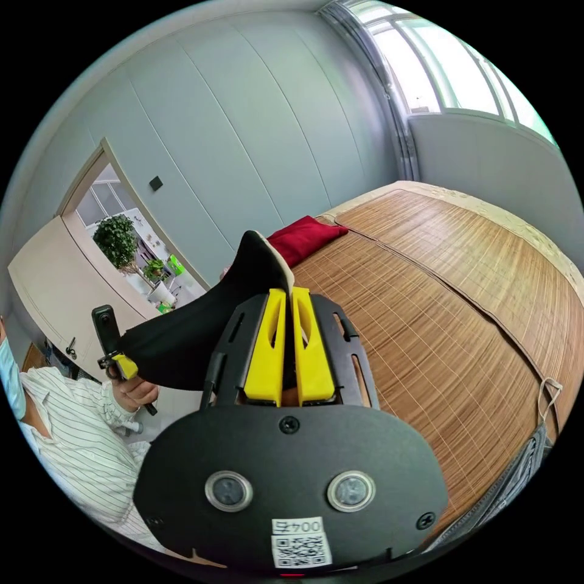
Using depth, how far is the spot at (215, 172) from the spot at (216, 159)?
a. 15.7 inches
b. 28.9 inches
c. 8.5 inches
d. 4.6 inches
d
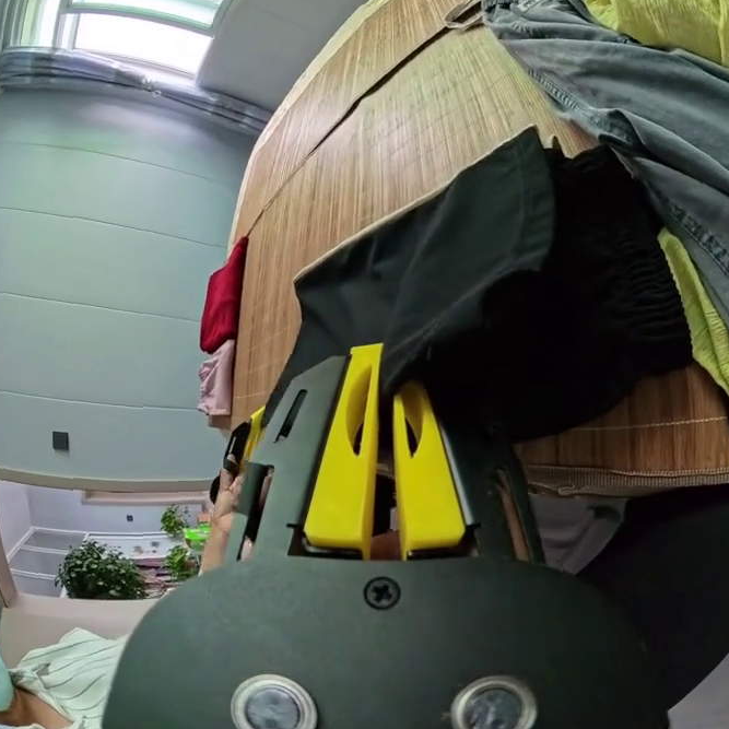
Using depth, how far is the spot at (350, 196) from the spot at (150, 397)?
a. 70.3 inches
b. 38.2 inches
a
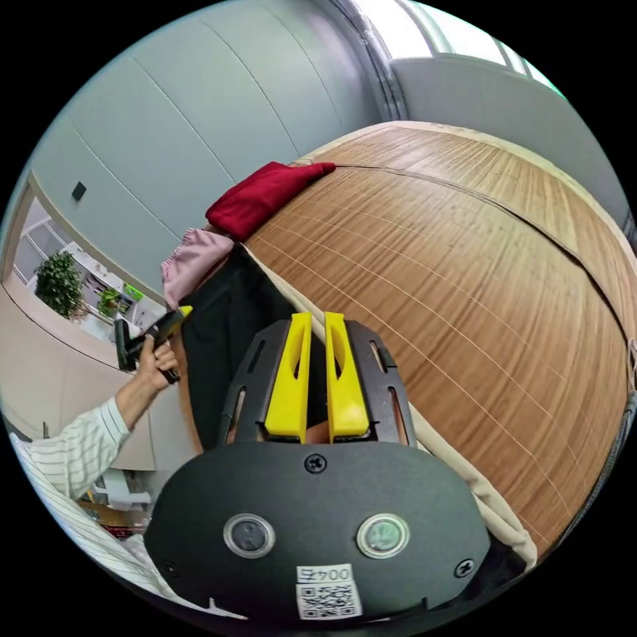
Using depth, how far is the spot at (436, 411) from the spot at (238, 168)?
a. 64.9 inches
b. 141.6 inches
a
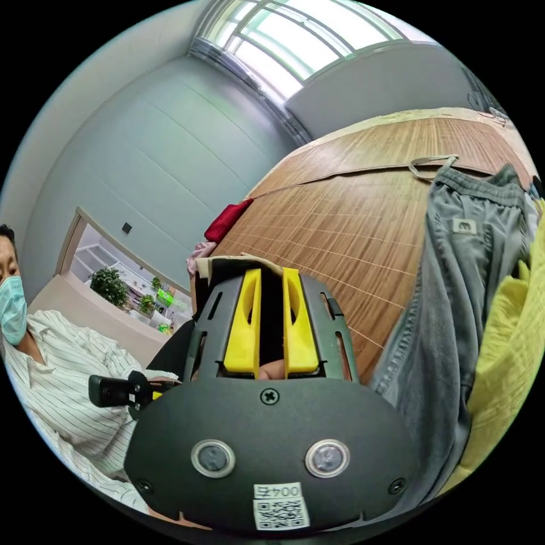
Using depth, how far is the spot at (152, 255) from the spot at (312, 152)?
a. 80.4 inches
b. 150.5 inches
a
